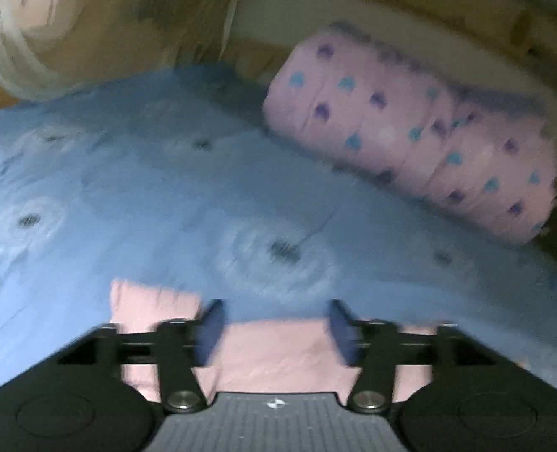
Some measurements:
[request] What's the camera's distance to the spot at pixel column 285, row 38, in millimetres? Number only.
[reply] 1254
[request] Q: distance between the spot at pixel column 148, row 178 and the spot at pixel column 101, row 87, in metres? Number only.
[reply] 0.602
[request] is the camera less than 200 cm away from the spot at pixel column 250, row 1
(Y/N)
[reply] Y
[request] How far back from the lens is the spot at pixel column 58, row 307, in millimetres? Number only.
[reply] 276
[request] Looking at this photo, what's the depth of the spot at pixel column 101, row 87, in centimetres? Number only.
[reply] 84.9
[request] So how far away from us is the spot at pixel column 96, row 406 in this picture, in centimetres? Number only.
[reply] 5.0
